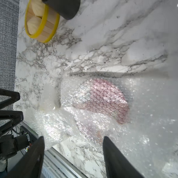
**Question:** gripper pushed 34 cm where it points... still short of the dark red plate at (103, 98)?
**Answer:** No.

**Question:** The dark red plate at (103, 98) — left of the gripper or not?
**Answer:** No.

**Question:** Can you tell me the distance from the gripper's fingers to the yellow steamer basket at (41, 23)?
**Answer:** 38.8 cm.

